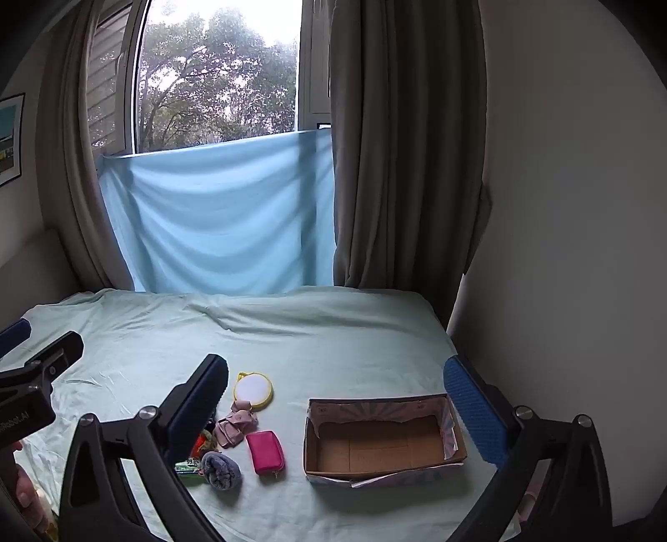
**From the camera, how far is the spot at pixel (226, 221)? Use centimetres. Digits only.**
103.0

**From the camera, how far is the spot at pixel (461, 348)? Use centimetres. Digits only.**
95.7

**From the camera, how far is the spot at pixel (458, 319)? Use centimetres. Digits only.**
100.0

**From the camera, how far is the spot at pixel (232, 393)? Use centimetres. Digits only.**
60.5

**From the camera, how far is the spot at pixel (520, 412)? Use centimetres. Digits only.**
6.5

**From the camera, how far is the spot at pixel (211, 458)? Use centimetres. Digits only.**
37.8

